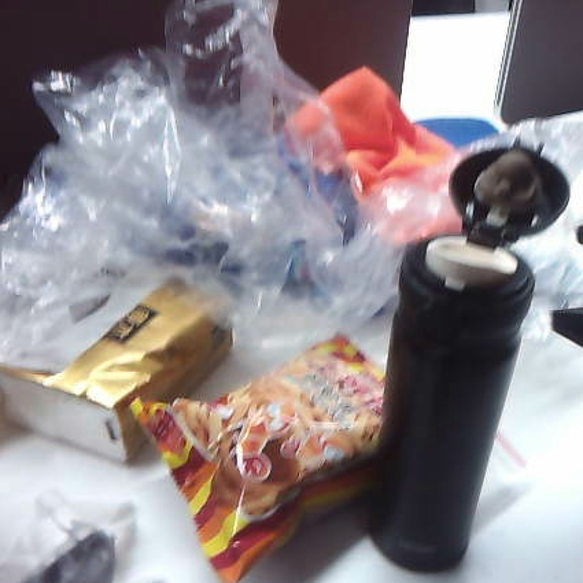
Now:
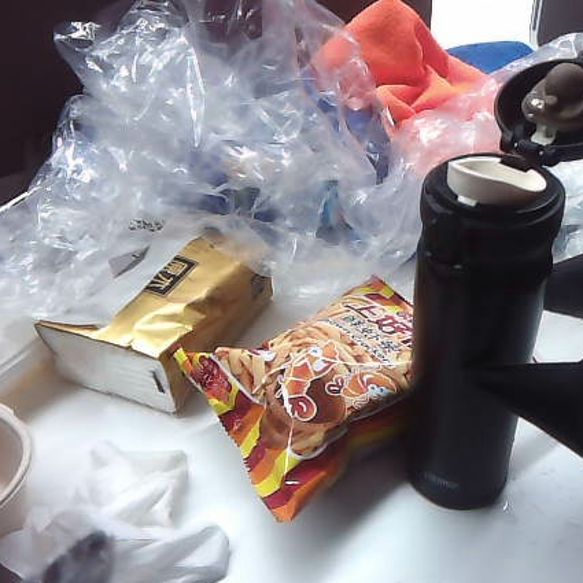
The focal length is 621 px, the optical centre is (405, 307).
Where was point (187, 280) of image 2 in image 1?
[147, 329]
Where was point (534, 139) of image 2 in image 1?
[490, 218]
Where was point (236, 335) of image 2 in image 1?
[193, 385]
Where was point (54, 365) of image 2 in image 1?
[3, 408]
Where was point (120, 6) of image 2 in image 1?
[103, 63]
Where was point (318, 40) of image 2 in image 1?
[294, 107]
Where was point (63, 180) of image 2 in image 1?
[31, 226]
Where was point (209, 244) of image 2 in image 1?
[172, 294]
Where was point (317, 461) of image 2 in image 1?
[267, 523]
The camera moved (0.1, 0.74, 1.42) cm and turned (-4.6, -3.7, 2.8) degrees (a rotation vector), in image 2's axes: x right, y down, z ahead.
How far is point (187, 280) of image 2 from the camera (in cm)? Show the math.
Match in image 1: (147, 329)
Lens distortion: small
Without the rotation = (147, 329) rotated by (4.6, 3.7, -2.8) degrees = (193, 291)
Shift in y = 291 - 280 = 11 px
Pixels from centre = 291 - 307 = -16 px
Depth = (focal length * move down - pixels from centre * move ahead) / shift = (621 * 0.74 - (-16) * 1.42) / 11 = (459.54 - (-22.72)) / 11 = 482.26 / 11 = 43.8 cm
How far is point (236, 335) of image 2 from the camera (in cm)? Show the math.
Match in image 1: (193, 385)
Lens distortion: small
Without the rotation = (193, 385) rotated by (4.6, 3.7, -2.8) degrees = (241, 343)
Shift in y = 343 - 335 = 8 px, too small to triangulate
Estimated depth ~ 47.0 cm
